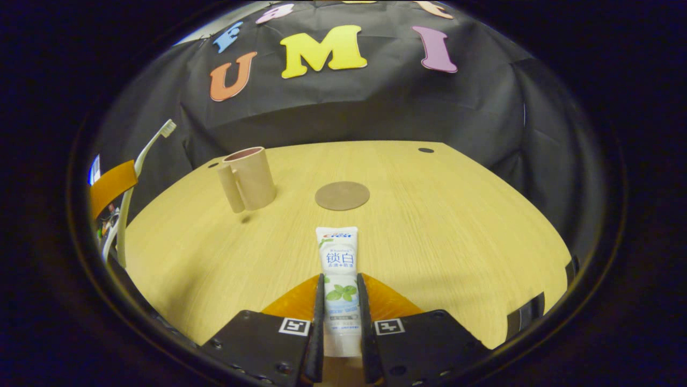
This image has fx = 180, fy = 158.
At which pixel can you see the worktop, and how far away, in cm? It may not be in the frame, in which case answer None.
<455, 226>, 19.1 centimeters
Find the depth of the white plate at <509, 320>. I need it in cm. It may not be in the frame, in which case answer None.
None
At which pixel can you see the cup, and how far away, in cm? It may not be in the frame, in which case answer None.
<248, 178>, 22.7 centimeters
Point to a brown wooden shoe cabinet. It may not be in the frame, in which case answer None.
None
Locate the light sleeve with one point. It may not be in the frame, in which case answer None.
None
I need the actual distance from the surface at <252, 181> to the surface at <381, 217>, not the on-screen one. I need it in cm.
19.6
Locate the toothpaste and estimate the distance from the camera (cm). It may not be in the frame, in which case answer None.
<340, 279>, 12.2 centimeters
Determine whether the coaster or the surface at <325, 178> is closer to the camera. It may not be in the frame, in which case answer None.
coaster
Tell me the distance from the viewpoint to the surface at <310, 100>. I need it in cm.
53.5
